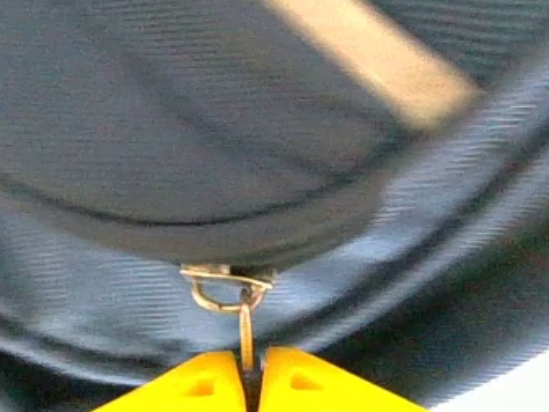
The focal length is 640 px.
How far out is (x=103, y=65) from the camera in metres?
0.102

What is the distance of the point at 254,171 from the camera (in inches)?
4.01

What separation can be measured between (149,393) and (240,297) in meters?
0.029

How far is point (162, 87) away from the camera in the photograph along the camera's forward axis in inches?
4.01

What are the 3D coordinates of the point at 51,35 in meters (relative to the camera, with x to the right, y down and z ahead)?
(-0.037, -0.028, 0.101)

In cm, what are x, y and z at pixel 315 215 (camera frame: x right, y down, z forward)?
(0.6, 0.1, 10.0)

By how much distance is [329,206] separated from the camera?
0.327 feet

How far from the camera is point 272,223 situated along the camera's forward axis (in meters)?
0.101

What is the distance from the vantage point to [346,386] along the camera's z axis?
0.269ft

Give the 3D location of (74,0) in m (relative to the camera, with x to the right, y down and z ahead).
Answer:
(-0.033, -0.034, 0.100)

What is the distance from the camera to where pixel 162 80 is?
4.00 inches

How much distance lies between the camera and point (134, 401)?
3.07 inches

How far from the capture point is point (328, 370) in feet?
0.282
